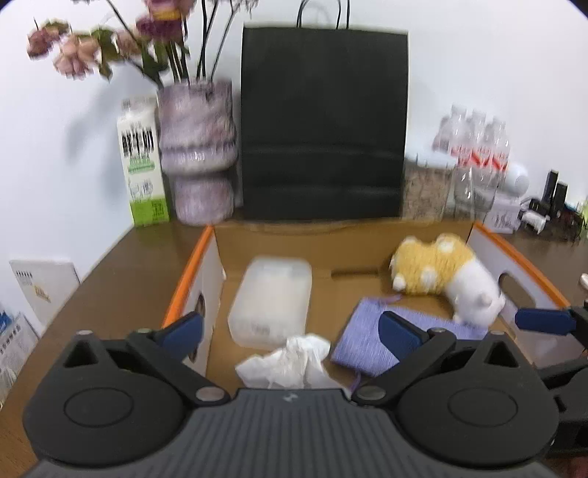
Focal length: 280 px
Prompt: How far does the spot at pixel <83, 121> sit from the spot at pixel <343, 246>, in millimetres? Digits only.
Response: 631

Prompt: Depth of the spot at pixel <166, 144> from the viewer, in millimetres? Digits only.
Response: 382

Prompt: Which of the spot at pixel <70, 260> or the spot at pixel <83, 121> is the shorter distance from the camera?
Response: spot at pixel <83, 121>

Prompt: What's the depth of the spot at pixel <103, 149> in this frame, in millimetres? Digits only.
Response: 488

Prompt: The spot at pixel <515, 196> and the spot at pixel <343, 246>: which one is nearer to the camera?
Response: spot at pixel <343, 246>

